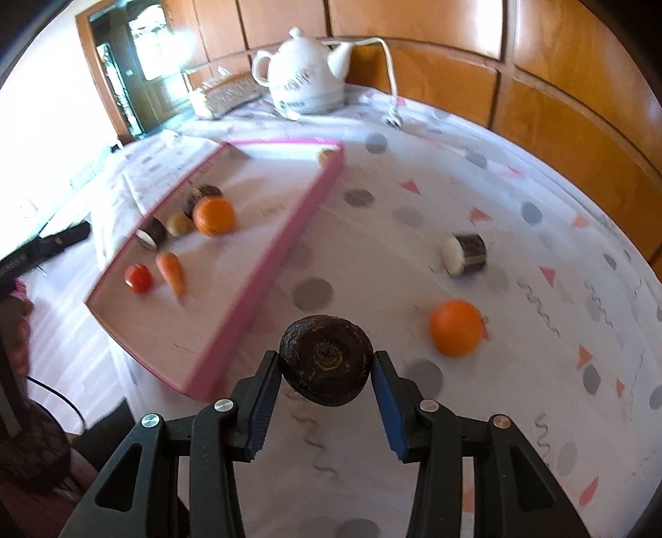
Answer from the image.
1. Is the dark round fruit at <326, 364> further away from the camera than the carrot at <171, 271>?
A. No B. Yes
A
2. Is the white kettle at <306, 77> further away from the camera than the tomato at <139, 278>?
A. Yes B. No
A
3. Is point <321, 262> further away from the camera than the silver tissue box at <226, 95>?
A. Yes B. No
B
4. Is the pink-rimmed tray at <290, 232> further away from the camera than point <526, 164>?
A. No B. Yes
A
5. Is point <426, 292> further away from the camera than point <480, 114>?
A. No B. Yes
A
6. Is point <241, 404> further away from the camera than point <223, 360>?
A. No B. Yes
A
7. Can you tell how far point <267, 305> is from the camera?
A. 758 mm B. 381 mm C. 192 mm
C
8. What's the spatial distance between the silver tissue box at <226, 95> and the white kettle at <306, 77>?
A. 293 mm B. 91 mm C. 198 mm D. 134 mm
A
